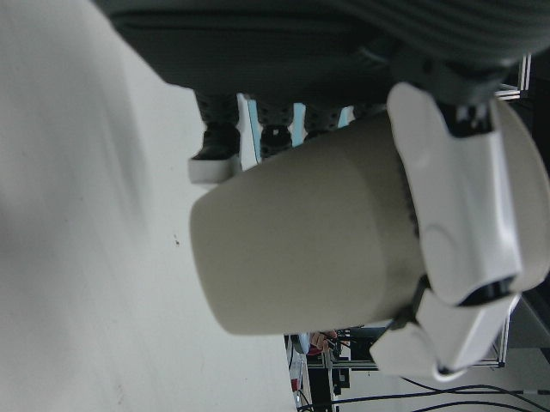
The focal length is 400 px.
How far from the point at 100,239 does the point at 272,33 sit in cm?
17.3

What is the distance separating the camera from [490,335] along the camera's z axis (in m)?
0.09

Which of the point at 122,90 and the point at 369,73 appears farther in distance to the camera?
the point at 122,90

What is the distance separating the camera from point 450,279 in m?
0.08

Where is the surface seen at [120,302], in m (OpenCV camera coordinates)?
(-0.090, 0.057, 0.229)

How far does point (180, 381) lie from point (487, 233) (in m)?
0.28

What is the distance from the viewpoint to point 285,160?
0.12m

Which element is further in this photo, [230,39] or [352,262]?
[352,262]

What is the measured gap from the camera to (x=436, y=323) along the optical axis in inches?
3.60

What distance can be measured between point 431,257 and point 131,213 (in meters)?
0.20

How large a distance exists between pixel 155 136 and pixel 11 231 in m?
0.14

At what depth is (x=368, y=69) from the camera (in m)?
0.09

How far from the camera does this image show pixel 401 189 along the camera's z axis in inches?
4.18

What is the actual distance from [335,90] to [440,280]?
54 millimetres

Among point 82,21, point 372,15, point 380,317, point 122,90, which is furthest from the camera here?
point 122,90

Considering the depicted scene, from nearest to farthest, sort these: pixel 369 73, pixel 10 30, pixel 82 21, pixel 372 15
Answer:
pixel 372 15 < pixel 369 73 < pixel 10 30 < pixel 82 21

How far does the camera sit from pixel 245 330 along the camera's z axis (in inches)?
5.08

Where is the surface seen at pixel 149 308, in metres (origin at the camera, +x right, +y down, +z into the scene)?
(-0.083, 0.068, 0.259)

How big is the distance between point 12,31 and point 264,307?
0.16 meters

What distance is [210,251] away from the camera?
123 mm

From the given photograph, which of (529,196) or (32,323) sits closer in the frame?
(529,196)

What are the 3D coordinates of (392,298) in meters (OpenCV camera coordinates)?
(0.032, 0.026, 0.111)

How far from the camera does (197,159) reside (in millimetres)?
152
